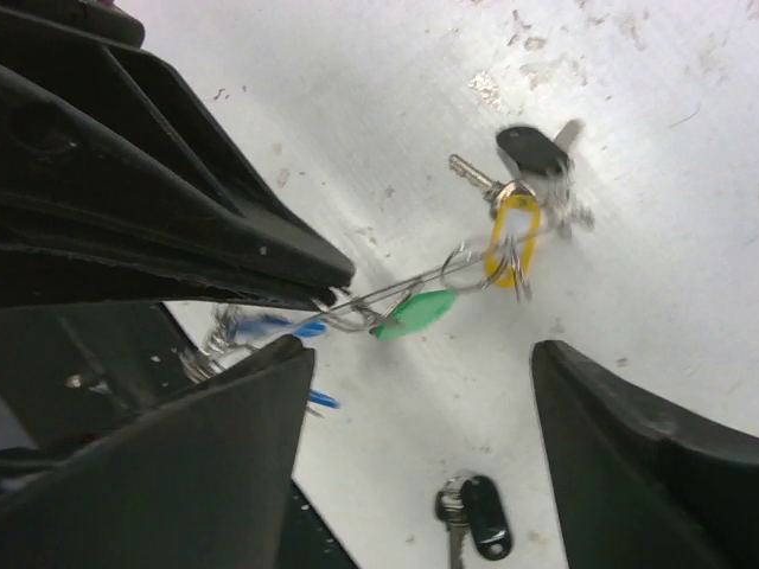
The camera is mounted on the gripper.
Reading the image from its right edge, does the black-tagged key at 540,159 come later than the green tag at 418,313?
no
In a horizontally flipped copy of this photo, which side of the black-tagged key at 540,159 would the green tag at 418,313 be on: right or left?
right
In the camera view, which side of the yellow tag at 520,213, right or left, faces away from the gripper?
right
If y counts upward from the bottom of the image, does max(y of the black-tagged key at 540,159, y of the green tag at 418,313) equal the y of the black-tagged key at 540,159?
yes
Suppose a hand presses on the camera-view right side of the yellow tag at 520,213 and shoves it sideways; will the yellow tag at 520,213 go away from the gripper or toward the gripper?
toward the gripper
